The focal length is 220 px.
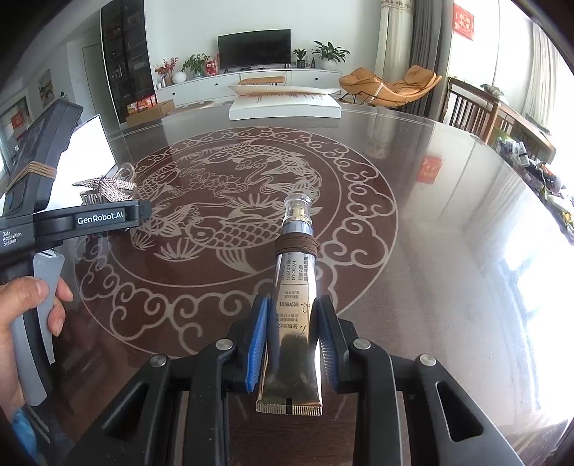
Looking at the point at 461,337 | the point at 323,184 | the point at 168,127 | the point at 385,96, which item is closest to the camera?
the point at 461,337

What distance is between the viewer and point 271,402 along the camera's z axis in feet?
0.247

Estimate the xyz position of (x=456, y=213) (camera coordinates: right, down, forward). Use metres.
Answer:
(0.187, -0.037, 0.195)

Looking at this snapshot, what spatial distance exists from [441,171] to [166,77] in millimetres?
3357

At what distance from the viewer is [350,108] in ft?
1.360

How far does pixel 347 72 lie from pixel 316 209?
9.498ft

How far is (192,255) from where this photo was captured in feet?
0.521

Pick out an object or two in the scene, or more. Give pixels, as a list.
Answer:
- dark carp-patterned glass table [430,251]

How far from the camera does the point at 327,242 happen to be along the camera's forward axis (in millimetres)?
167

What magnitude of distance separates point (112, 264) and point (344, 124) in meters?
0.390

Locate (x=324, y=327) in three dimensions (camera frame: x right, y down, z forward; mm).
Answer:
(14, 34, 88)

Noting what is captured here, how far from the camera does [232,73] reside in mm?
2000

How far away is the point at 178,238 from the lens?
17.0cm

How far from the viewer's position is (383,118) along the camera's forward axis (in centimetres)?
38.4

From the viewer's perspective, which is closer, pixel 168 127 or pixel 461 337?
pixel 461 337

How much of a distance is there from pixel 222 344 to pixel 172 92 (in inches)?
128.26

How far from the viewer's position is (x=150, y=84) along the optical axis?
1.963 metres

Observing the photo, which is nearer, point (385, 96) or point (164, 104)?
point (385, 96)
